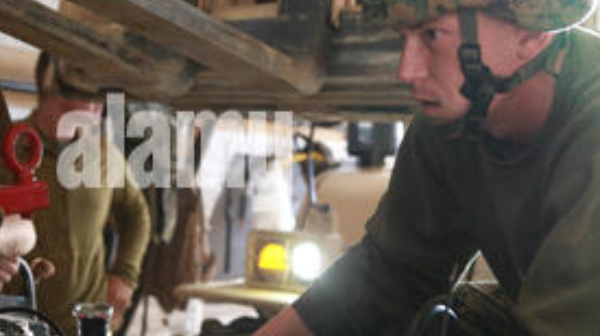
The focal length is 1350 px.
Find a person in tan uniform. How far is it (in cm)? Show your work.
Location: (79, 208)
Edge pixels: (42, 53), (114, 328)
Size in the image = √((114 - 42)² + (328 - 53)²) = 284 px
Actual size ≈ 73.9 cm
Depth = focal length · actual size / size in the image = 1350 · 73.9 / 284 = 351.3 cm
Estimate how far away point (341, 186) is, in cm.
410.0
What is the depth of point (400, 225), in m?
2.001
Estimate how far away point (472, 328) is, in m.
1.739
